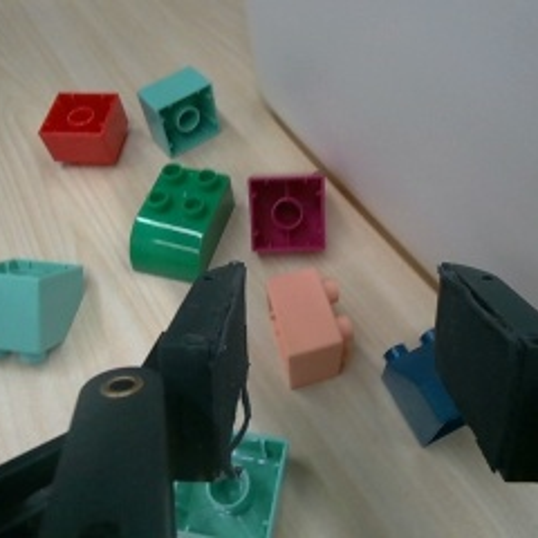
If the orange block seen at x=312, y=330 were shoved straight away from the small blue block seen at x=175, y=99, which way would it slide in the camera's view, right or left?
right
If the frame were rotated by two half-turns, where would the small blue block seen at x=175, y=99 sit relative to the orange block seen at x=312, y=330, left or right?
left
